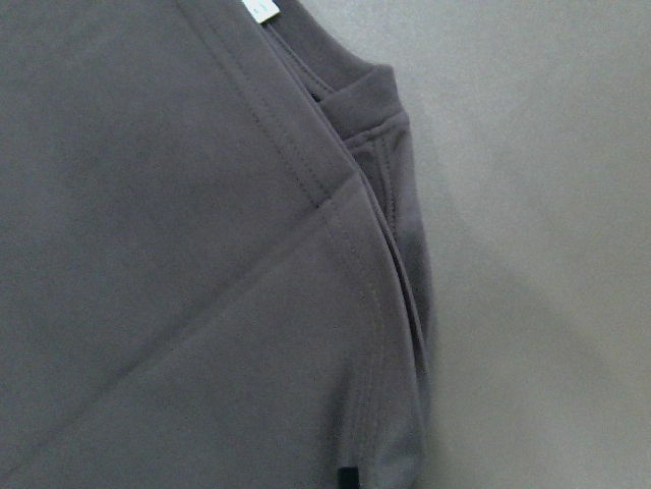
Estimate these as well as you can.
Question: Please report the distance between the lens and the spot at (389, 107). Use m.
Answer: approximately 0.174 meters

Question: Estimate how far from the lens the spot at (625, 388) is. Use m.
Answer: approximately 0.166 meters

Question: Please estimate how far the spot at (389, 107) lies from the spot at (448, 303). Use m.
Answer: approximately 0.076 meters

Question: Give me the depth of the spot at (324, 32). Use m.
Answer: approximately 0.183 meters

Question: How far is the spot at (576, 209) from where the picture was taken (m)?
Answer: approximately 0.172 meters

